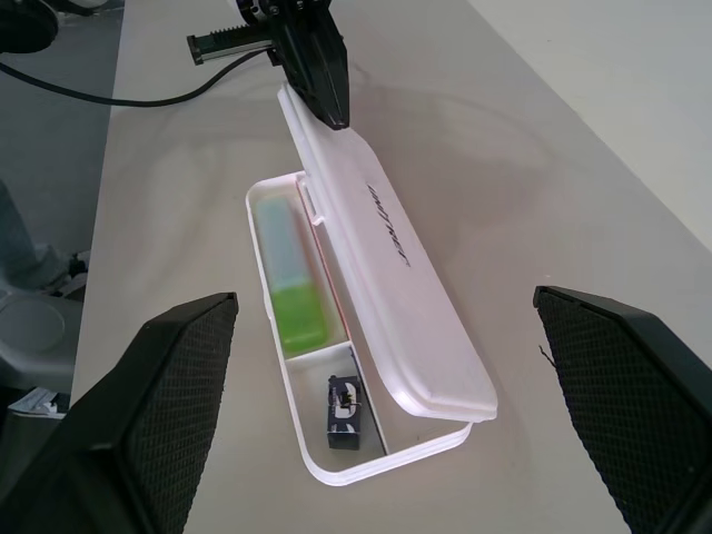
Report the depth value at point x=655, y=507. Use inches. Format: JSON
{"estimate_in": 2.5}
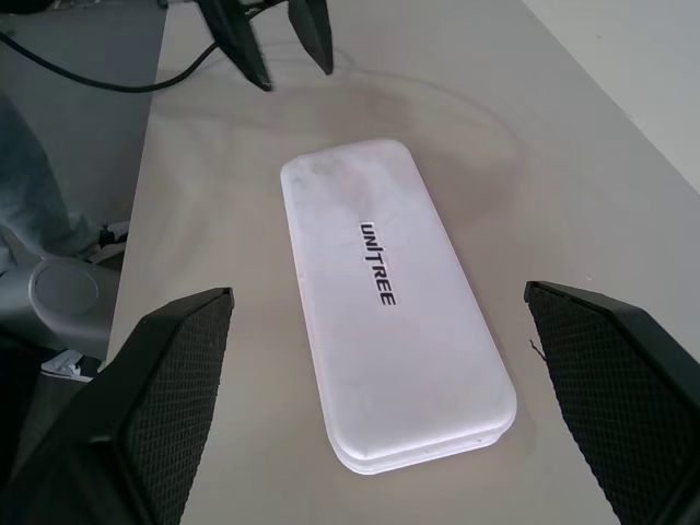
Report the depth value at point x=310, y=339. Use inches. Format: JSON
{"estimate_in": 9.0}
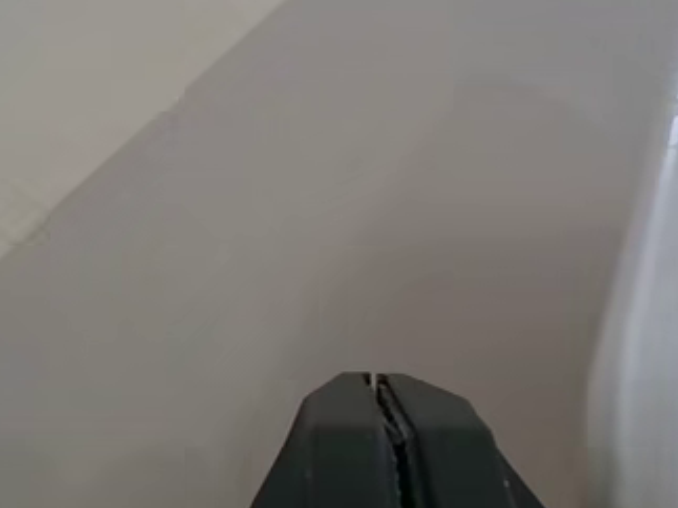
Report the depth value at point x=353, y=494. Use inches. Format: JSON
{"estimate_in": 2.6}
